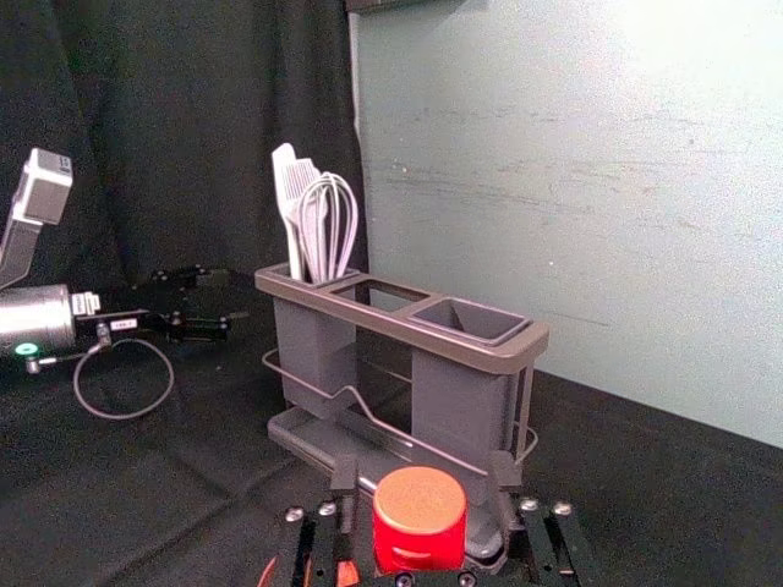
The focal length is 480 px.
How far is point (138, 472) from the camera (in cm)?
41.0
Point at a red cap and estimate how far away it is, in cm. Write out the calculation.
Pixel: (420, 504)
Opposite edges: (373, 520), (465, 520)
Size in pixels = 465 - 373 = 92 px
Actual size ~ 2.7 cm
Depth = focal length * actual size / size in pixels = 480 * 2.7 / 92 = 14.1 cm
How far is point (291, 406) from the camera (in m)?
0.492
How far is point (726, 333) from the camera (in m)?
0.686
